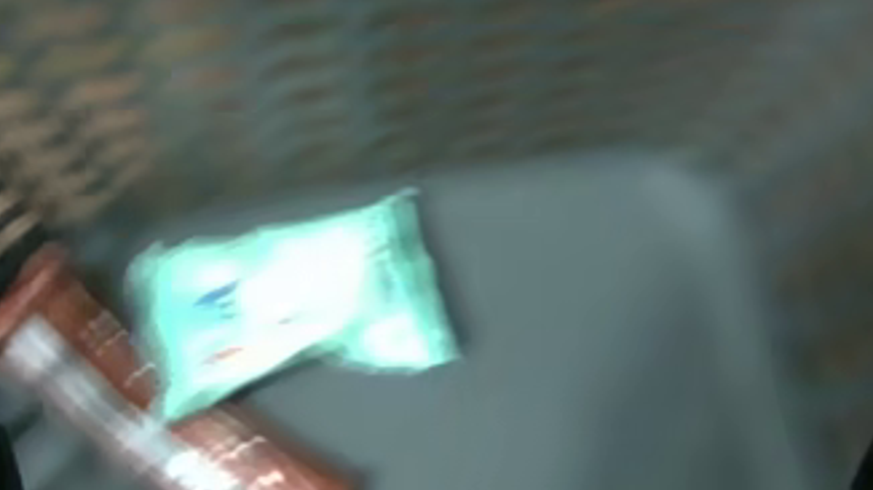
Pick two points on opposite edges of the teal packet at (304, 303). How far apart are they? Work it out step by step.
Actual size ≈ 13.3 cm
Edges: (142, 339), (435, 275)
Apparent size = sqrt((435 - 142)^2 + (339 - 275)^2) = 300 px
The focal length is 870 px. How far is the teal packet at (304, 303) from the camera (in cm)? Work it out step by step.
Distance = focal length * actual size / apparent size = 870 * 13.3 / 300 = 38.6 cm
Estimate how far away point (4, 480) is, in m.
0.09
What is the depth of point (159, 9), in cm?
24.9
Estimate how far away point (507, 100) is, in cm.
35.2
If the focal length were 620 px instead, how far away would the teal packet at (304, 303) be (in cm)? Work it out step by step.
Distance = focal length * actual size / apparent size = 620 * 13.3 / 300 = 27.5 cm
